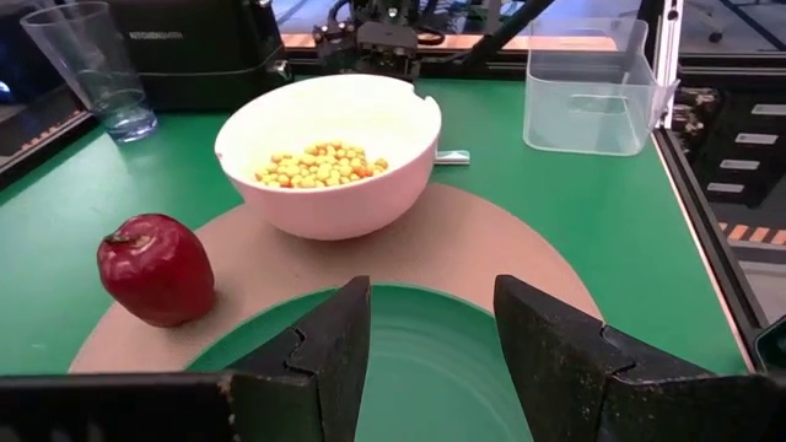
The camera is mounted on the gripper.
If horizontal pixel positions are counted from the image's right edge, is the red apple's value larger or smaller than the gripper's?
larger
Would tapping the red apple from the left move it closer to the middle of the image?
yes
